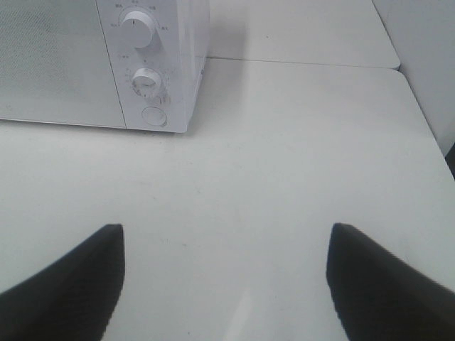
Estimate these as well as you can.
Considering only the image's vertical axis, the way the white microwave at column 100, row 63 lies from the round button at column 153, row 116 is up.
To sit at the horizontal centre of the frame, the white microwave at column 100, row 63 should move right.
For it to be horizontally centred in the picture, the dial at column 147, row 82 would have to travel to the right.
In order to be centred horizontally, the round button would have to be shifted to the right.
